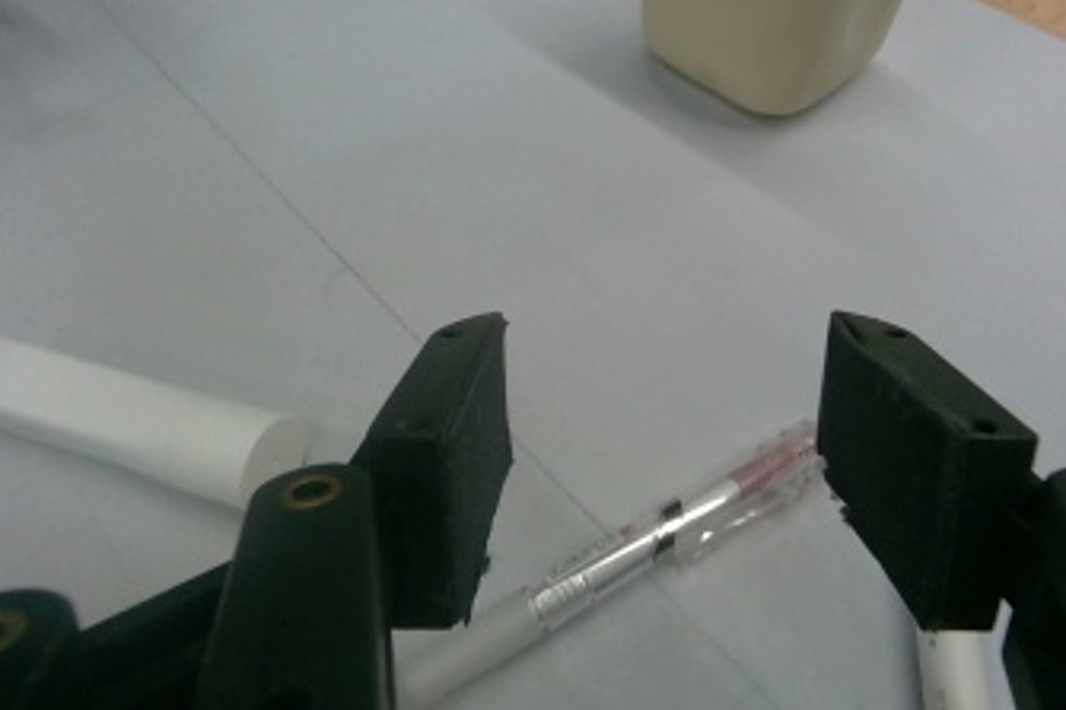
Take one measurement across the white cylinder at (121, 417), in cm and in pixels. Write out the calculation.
Actual span ≈ 2.0 cm
Edge pixels: (110, 459), (133, 376)
Span in the image = √((133 − 110)² + (459 − 376)²) = 86 px
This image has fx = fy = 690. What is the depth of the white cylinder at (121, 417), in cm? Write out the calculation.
Distance = focal length × actual span ÷ span in the image = 690 × 2.0 ÷ 86 = 16.0 cm
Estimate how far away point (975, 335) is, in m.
0.212
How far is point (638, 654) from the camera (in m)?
0.158
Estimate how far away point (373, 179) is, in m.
0.244
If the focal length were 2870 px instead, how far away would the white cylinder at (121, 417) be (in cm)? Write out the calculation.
Distance = focal length × actual span ÷ span in the image = 2870 × 2.0 ÷ 86 = 66.7 cm
